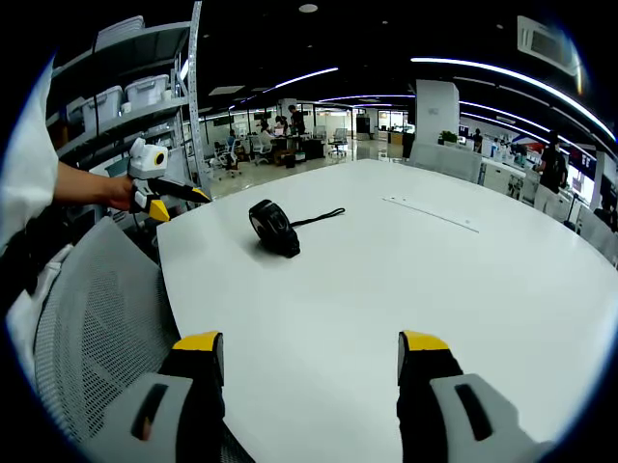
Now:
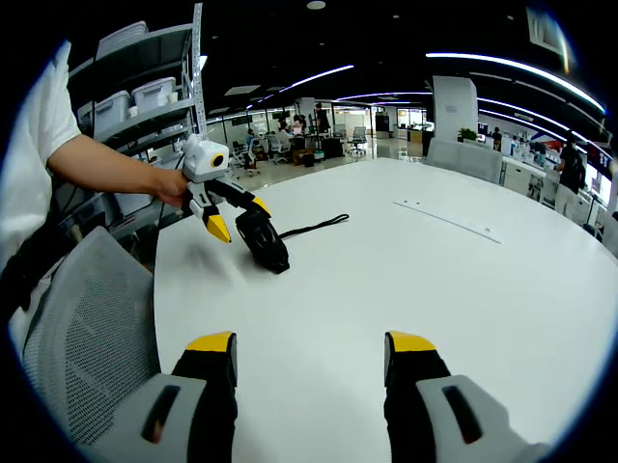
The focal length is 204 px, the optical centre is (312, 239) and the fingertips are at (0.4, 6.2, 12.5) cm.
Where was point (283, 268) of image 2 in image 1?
[295, 253]
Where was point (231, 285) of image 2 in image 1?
[246, 270]
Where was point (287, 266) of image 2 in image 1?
[298, 252]
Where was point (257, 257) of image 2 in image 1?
[267, 244]
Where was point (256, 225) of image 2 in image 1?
[272, 212]
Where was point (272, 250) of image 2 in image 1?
[285, 237]
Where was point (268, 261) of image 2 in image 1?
[281, 247]
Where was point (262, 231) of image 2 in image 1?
[278, 219]
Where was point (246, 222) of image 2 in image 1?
[262, 211]
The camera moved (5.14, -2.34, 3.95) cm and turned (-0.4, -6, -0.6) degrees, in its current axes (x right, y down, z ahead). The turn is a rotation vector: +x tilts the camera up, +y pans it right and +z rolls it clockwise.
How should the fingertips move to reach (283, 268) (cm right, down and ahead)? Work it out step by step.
In image 1: (295, 253)
Lens distortion: small
Without the rotation = (295, 253) rotated by (0.4, 6, 0.6) degrees = (316, 251)
Parallax in x = 316 - 283 = 33 px
Pixels from centre = 316 - 312 = 4 px
Depth = (focal length × move right - pixels from centre × move ahead) / parallax = (204 × 5.14 - 4 × 3.95) / 33 = (1048.56 - 15.8) / 33 = 1032.76 / 33 = 31.3 cm
Right of the camera = (x - centre x) × depth / focal length = (283 - 312) × 31.3 / 204 = -4.4 cm
Down from the camera = (y - centre y) × depth / focal length = (268 - 239) × 31.3 / 204 = 4.4 cm
Offset = (right, down, depth) - fingertips = (-4.4, 4.4, 31.3) - (0.4, 6.2, 12.5) = (-4.8, -1.8, 18.8) cm
Between the fingers? no
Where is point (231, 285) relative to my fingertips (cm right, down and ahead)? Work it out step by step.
In image 1: (246, 270)
Lens distortion: too large to triangulate
Estimated depth ≈ 29.4 cm
Right of the camera ≈ -12.6 cm
Down from the camera ≈ 7.2 cm
Offset = (right, down, depth) - fingertips = (-12.6, 7.2, 29.4) - (0.4, 6.2, 12.5) = (-13.0, 1.0, 16.9) cm
Between the fingers? no
